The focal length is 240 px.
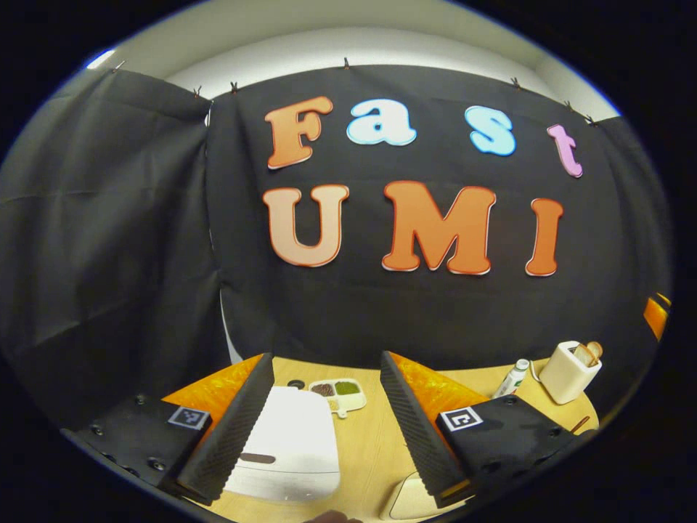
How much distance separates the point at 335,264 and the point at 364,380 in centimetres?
45.7

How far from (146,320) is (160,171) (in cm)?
62.4

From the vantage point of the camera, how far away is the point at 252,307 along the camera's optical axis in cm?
97.4

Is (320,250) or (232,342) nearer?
(320,250)

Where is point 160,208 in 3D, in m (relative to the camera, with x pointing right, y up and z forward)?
(-0.668, 0.226, 0.615)

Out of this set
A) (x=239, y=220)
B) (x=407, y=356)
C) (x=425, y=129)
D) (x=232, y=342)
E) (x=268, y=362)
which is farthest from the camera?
(x=232, y=342)

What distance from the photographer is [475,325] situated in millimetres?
702

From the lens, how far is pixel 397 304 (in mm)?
761

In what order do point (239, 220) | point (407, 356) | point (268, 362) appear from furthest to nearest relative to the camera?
1. point (239, 220)
2. point (407, 356)
3. point (268, 362)

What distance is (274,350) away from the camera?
0.994 metres

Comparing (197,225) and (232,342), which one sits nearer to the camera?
(197,225)

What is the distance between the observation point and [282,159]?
0.790 meters

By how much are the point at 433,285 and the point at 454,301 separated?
0.104 m

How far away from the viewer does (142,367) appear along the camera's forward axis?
1.556ft

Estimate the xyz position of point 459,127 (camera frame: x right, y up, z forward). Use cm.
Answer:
(39.4, 51.5, 60.3)

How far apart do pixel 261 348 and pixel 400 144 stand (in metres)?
1.161

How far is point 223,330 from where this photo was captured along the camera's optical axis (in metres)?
0.972

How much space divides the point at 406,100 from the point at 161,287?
117.0 centimetres

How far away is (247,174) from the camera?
33.89 inches

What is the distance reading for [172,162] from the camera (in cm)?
65.1

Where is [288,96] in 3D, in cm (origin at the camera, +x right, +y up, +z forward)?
(-23.2, 80.5, 73.5)

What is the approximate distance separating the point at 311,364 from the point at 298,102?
1.169 meters

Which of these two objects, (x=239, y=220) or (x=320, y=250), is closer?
(x=320, y=250)
